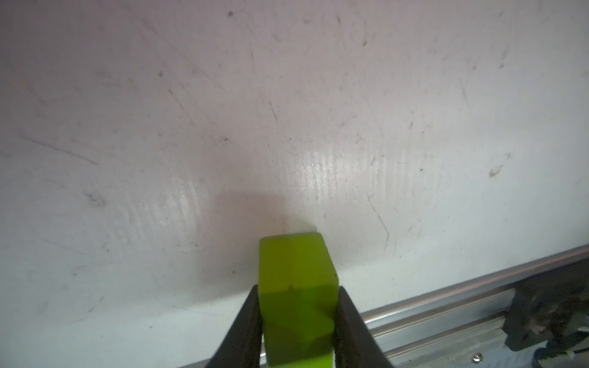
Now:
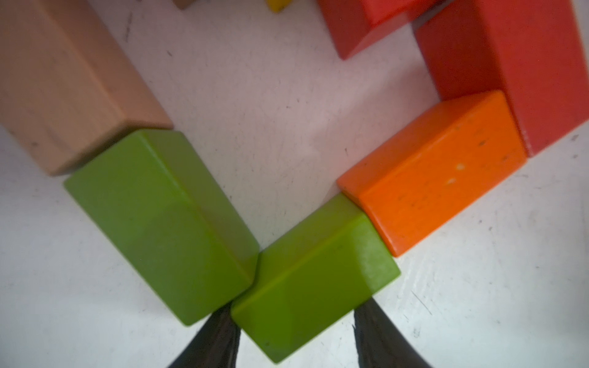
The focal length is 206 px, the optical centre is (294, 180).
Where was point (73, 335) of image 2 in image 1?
out of view
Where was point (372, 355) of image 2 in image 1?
on the gripper
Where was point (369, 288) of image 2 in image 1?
moved
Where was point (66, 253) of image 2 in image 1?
out of view
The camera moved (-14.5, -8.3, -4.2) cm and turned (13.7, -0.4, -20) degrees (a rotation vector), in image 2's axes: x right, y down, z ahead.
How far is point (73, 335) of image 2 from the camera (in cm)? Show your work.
In image 1: out of view, so can't triangulate
Depth by eye: about 10.2 cm
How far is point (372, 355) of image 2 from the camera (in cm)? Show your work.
In image 1: it moves with the camera, so can't triangulate
Depth by eye: about 7.6 cm
